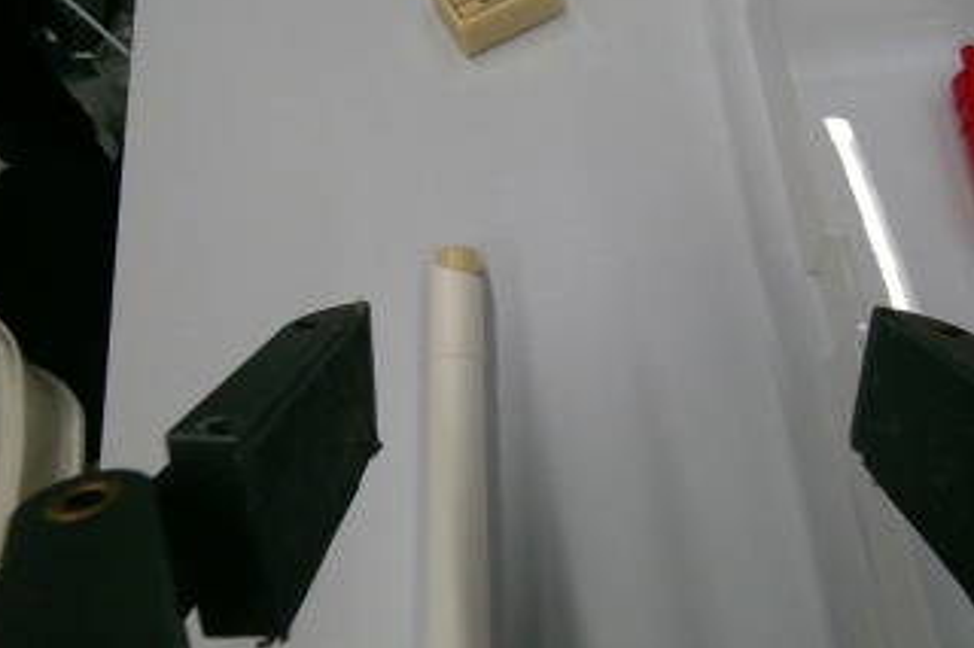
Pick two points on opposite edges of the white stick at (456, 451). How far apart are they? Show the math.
True span ~ 1.2 cm
Endpoints: (427, 451), (485, 451)
Span in the image = 485 - 427 = 58 px
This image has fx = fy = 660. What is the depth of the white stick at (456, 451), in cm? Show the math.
Distance from the camera = focal length * true span / span in the image = 660 * 1.2 / 58 = 13.7 cm
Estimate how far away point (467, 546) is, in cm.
13.3
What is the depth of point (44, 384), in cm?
26.2
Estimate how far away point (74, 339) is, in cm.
28.4
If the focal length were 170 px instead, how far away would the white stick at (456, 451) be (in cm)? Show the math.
Distance from the camera = focal length * true span / span in the image = 170 * 1.2 / 58 = 3.5 cm
